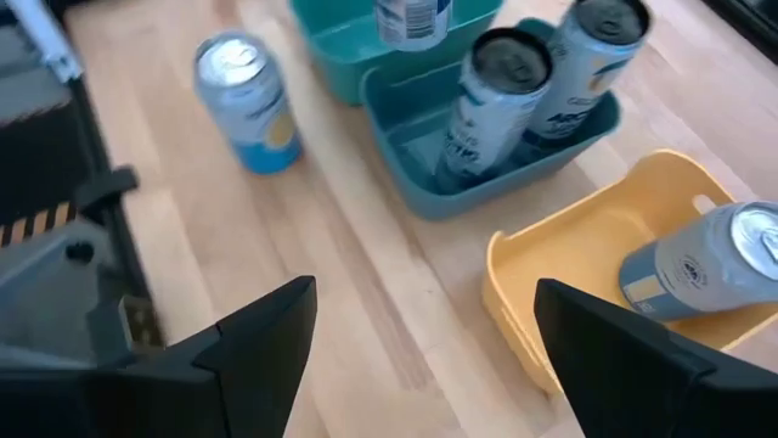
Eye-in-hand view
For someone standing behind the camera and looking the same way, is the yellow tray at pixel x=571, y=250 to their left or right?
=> Right.
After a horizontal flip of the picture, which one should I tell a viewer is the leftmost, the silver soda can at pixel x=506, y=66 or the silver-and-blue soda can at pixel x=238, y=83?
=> The silver soda can.
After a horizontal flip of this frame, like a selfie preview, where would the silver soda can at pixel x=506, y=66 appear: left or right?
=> Left.
